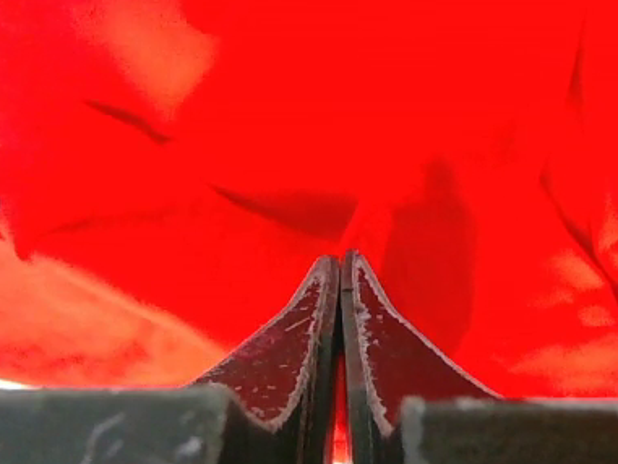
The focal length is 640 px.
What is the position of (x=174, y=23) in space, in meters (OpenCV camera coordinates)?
(-0.043, -0.068, 0.205)

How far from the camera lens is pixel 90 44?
0.227 meters

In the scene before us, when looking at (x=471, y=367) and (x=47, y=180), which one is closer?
(x=471, y=367)

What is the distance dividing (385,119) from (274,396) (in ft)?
0.435

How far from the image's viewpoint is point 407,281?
208 millimetres

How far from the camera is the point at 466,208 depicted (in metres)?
0.196

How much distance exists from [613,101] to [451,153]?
49mm

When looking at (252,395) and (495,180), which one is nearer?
(252,395)

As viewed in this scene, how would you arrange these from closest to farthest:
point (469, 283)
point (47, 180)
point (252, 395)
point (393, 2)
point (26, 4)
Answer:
point (252, 395) < point (393, 2) < point (469, 283) < point (26, 4) < point (47, 180)

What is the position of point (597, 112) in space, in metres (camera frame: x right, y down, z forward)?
(0.077, -0.032, 0.163)

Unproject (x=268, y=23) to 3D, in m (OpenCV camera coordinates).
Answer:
(-0.012, -0.062, 0.185)

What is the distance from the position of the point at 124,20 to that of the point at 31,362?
20.9 cm

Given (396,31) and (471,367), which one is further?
(471,367)

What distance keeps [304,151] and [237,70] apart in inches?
1.32

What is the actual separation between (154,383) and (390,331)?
0.233m

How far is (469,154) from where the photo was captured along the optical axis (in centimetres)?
18.8

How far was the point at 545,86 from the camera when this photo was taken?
0.541 feet

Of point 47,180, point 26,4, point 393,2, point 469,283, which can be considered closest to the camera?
point 393,2

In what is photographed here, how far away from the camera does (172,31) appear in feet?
0.677

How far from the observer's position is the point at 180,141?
0.760ft

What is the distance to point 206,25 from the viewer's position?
19.9 centimetres

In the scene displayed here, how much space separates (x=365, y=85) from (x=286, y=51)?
2.6cm

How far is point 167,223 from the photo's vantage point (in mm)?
247
